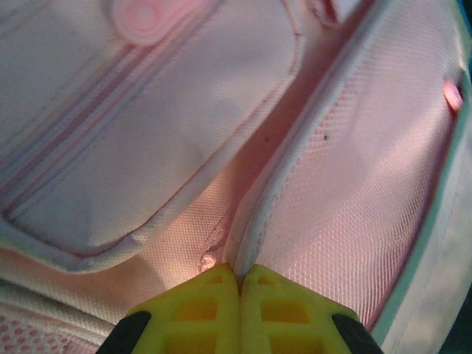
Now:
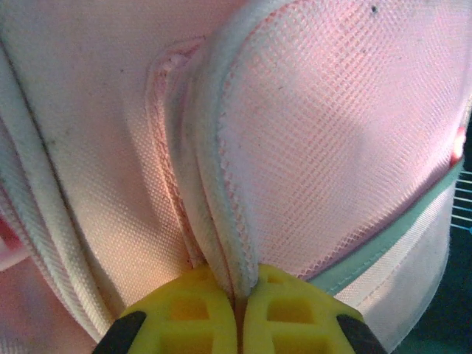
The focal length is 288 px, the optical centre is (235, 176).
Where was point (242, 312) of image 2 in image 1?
on the gripper
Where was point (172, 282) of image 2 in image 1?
moved
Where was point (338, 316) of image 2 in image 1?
on the gripper
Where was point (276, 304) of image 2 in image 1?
on the gripper
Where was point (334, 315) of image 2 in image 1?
on the gripper
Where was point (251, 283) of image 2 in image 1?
on the gripper
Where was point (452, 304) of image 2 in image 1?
out of view
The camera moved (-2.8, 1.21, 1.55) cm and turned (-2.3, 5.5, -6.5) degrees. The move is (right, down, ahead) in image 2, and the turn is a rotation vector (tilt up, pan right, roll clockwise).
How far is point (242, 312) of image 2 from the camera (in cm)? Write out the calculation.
Same point in image 1: it moves with the camera, so can't triangulate
Depth by eye ≈ 6.6 cm
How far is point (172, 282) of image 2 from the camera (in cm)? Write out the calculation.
Same point in image 1: it moved, so can't triangulate
Depth by eye ≈ 7.8 cm
